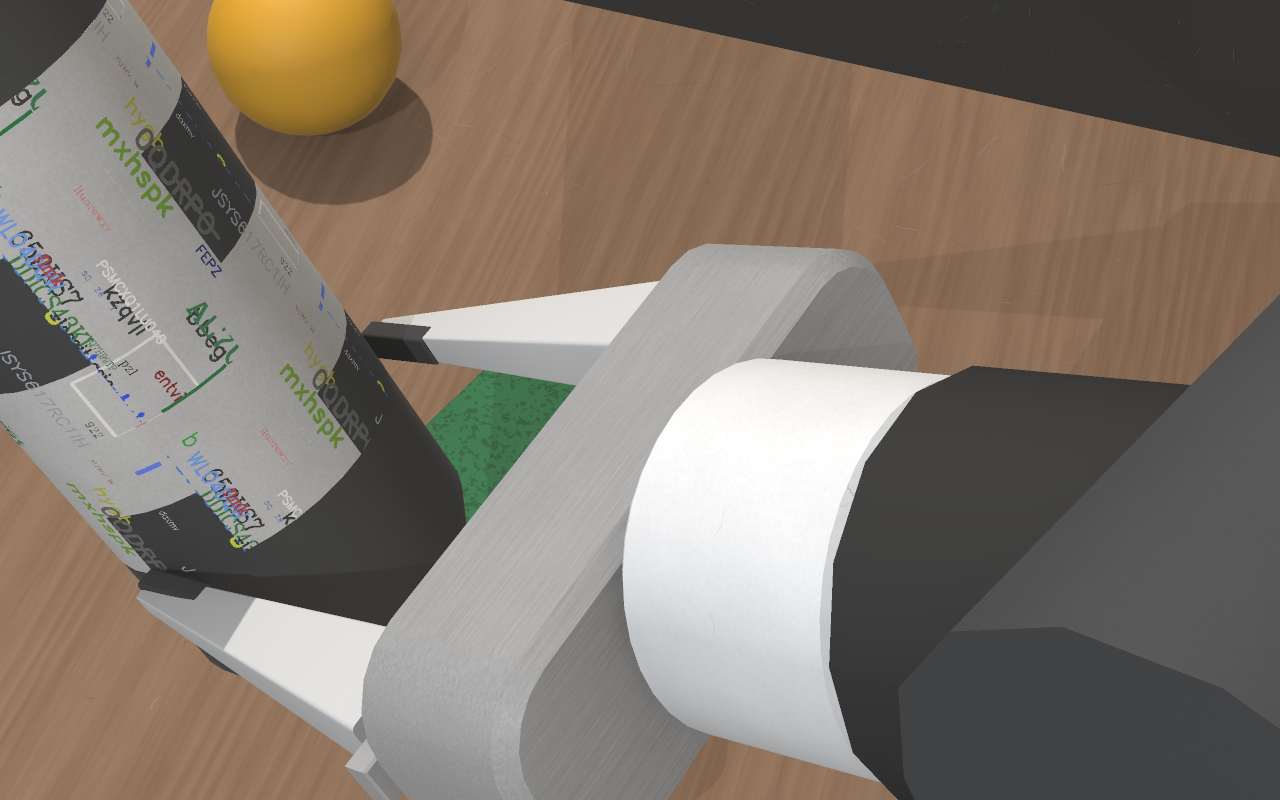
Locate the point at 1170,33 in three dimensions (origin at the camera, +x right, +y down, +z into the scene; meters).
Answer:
(0.598, -0.413, 2.074)

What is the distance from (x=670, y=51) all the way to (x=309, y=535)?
466 millimetres

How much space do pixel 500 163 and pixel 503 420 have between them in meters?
0.17

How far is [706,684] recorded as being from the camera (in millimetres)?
301

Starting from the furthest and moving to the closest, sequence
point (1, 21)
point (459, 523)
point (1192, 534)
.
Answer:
point (459, 523) → point (1, 21) → point (1192, 534)

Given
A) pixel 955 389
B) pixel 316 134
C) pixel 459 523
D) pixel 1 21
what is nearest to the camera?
pixel 955 389

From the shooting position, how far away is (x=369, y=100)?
0.76 meters

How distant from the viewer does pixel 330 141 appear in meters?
0.79

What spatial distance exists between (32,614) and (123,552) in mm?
246

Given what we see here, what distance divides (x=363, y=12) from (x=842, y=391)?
492 mm

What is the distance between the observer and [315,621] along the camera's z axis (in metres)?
0.36

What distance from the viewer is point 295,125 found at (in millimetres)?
756

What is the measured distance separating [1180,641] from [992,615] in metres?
0.03

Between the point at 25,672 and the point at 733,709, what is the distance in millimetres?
395

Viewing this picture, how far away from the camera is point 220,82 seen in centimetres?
75.7

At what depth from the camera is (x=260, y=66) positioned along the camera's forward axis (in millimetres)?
736

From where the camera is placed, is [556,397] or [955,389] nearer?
[955,389]

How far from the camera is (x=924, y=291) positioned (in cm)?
73.9

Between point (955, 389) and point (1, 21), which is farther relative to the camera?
point (1, 21)

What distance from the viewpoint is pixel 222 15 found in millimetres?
743

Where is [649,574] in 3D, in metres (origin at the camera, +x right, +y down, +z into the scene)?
(0.002, 0.029, 0.302)

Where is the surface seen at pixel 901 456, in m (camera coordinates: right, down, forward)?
(0.039, 0.008, 0.275)
